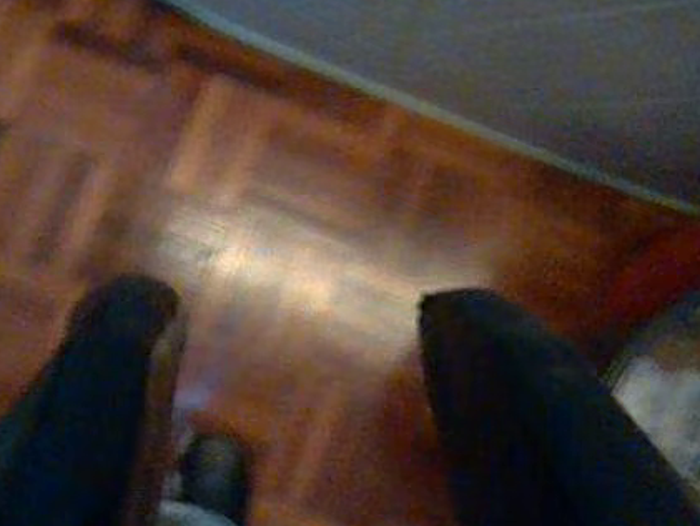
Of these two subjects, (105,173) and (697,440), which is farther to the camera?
(105,173)

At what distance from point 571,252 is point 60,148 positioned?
1.753ft

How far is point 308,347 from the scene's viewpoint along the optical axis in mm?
660

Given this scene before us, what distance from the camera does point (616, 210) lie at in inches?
28.89

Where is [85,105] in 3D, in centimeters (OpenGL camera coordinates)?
(-27.1, 16.0, -65.5)

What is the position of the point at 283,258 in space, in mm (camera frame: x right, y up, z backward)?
(-69, 4, -668)

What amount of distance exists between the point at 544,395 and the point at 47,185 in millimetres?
658

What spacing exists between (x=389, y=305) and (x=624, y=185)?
27.8 centimetres

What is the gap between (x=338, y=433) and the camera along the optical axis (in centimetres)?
65.2

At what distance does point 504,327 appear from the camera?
0.085 m

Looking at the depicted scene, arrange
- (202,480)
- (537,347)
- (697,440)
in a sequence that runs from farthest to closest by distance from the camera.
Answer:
1. (202,480)
2. (697,440)
3. (537,347)

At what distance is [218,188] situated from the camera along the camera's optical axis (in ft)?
2.197

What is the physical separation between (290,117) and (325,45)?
79 mm

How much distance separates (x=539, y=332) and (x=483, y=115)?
63.3 cm

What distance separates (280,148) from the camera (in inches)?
26.92

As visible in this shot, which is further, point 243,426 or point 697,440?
point 243,426

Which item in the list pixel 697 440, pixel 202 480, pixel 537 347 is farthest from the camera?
pixel 202 480

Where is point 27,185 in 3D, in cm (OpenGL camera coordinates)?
(-32.2, 7.7, -63.3)

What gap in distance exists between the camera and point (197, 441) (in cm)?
61.3

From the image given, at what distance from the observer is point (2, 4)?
2.165ft

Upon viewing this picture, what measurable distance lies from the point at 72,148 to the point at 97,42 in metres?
0.117

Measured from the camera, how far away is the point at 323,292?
2.201ft

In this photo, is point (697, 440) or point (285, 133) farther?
point (285, 133)
